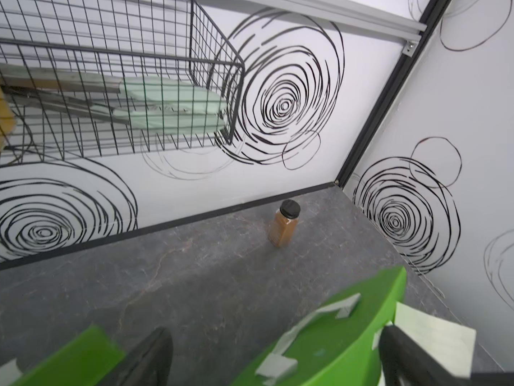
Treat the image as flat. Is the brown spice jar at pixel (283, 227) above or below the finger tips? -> above
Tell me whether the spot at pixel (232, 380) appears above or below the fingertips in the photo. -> below
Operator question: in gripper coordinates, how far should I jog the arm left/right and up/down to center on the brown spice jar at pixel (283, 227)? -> 1.8 centimetres right and 19.6 centimetres down
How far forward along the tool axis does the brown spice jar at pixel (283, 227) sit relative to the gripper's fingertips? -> 37.9 centimetres
